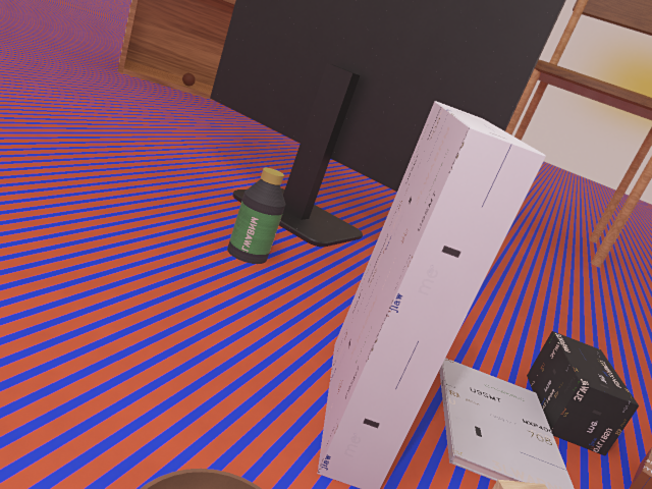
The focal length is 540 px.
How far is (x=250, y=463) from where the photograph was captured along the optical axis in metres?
0.428

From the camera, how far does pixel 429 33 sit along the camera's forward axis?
842mm

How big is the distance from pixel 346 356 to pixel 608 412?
31.8 cm

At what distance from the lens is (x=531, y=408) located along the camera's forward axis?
0.642 metres

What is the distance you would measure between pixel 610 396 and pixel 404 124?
1.634ft

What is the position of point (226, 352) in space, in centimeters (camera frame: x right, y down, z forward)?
(-10.1, 11.1, 55.1)

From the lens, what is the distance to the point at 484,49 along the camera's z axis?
0.800 meters

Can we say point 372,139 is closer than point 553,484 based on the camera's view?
No

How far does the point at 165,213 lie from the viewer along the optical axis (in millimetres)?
824

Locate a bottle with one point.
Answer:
(258, 219)

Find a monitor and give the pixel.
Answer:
(372, 82)

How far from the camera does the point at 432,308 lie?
1.262 ft

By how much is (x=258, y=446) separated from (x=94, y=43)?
2.090 m

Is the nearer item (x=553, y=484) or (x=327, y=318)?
(x=553, y=484)

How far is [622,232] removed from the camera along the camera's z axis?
2.329 meters

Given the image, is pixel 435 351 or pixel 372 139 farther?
pixel 372 139

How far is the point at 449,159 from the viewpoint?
0.368 m

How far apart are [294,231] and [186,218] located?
0.187m

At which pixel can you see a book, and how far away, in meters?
[498, 429], 0.575 meters

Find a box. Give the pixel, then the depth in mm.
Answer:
(581, 393), 599 mm

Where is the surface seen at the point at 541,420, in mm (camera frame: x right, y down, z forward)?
(249, 203, 624)
